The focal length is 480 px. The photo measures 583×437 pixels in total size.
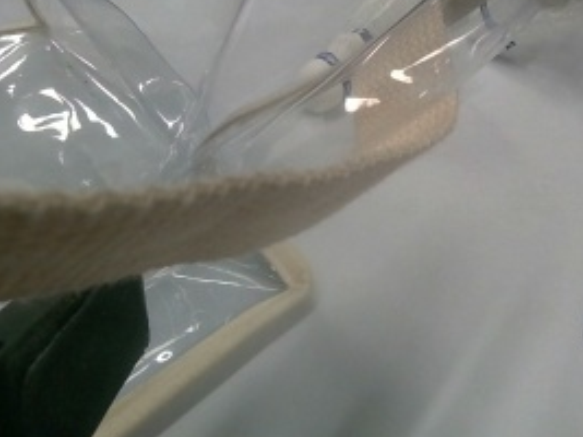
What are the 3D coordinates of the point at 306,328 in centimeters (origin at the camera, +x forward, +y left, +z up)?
(16.8, -0.6, -3.9)

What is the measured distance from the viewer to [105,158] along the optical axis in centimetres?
21.7

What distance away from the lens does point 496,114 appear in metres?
0.279

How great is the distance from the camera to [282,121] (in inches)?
9.86

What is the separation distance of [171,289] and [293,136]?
0.356 ft

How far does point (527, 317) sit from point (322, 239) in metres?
0.088

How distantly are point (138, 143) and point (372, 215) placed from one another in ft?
0.373

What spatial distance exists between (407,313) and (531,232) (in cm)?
8.3

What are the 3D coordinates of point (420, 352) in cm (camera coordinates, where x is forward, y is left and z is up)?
(16.6, -4.6, -4.8)

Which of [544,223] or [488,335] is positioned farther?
[544,223]

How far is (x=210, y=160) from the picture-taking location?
223 mm

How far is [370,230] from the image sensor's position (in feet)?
0.670

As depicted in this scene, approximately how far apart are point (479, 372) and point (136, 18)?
11.20 inches

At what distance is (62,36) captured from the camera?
283mm

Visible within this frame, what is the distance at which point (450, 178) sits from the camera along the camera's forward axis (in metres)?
0.235

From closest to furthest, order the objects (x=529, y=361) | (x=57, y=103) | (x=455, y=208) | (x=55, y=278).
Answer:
(x=55, y=278), (x=529, y=361), (x=455, y=208), (x=57, y=103)

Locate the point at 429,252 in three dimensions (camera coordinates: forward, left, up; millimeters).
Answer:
(199, -59, -14)

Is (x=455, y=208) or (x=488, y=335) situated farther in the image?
(x=455, y=208)

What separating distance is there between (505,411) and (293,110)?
175mm

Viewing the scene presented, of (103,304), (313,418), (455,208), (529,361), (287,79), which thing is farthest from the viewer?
(287,79)

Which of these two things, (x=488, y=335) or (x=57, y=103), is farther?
(x=57, y=103)

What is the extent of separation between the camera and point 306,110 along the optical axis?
0.256 m

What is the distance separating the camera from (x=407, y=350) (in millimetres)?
166
